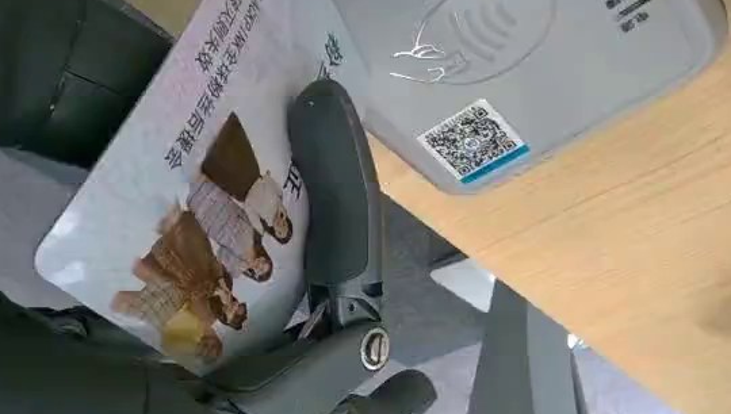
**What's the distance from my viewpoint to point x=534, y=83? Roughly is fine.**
0.16 metres.

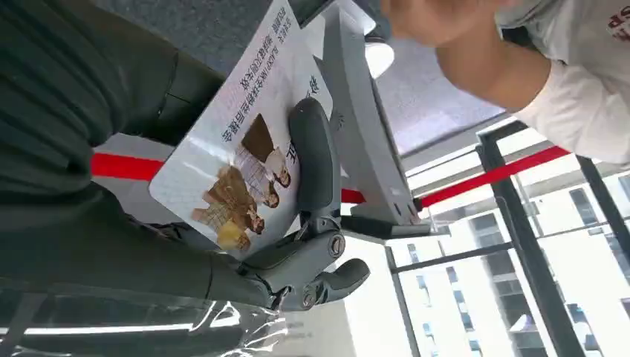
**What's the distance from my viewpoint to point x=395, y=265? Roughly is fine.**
3.79 metres.

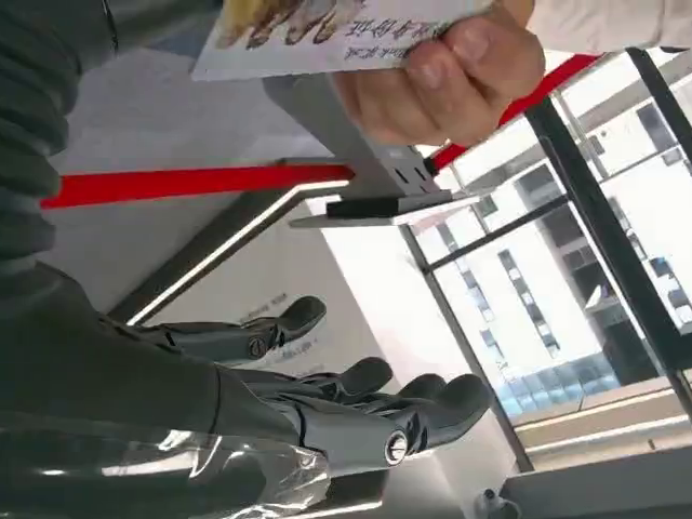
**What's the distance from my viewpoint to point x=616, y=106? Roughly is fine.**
2.93 metres.

